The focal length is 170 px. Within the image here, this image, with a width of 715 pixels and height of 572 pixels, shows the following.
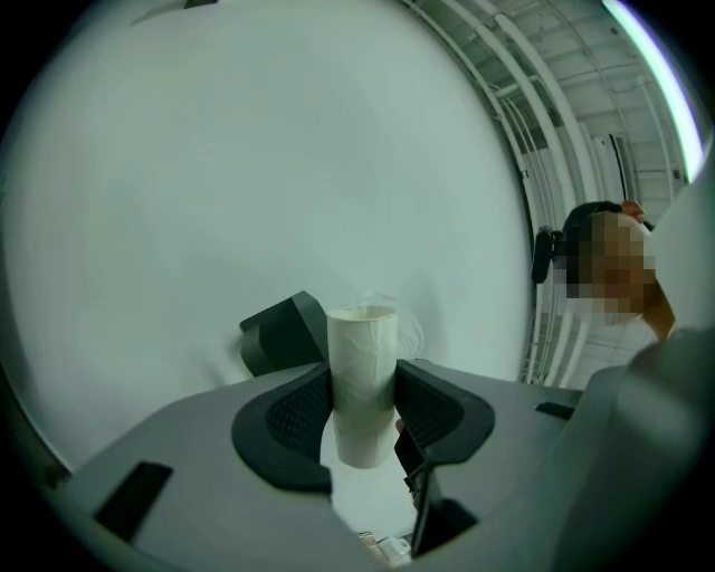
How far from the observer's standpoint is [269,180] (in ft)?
0.61

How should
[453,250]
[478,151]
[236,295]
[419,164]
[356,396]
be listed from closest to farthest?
[356,396] < [236,295] < [419,164] < [453,250] < [478,151]

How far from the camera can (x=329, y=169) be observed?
0.725ft

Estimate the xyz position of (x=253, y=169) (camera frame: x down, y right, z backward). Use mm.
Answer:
(-150, -136, -174)

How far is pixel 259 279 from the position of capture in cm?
19.3

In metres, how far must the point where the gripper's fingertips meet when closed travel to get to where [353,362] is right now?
0.04

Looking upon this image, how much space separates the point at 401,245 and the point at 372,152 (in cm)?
17.5

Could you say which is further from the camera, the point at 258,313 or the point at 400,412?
the point at 258,313

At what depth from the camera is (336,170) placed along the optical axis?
226 millimetres

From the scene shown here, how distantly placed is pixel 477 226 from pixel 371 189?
15.05 inches

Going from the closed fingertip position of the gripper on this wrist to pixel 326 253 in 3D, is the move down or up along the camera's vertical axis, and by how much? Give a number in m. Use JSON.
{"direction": "up", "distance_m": 0.097}

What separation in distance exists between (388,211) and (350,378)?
266 millimetres

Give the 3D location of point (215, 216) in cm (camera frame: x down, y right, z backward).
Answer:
(-8.3, -17.2, -16.1)

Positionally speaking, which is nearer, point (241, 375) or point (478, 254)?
point (241, 375)

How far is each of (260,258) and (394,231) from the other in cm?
21.5

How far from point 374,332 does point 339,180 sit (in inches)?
9.38

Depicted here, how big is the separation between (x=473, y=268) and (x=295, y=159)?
0.49m

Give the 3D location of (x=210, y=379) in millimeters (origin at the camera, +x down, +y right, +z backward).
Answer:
(127, -196, -165)

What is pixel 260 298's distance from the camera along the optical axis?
0.640 feet

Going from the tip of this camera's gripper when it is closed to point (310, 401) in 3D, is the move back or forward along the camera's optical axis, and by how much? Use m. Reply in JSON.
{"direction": "back", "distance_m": 0.043}

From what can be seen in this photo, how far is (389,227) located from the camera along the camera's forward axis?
0.28 metres

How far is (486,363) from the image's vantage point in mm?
552

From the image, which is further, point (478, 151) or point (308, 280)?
point (478, 151)

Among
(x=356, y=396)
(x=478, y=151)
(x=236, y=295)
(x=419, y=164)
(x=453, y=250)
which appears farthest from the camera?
(x=478, y=151)

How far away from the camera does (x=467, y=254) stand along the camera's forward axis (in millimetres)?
405

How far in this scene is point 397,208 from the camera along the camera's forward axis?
0.28 metres

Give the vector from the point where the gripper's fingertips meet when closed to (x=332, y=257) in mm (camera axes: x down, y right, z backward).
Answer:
(-91, -43, -125)
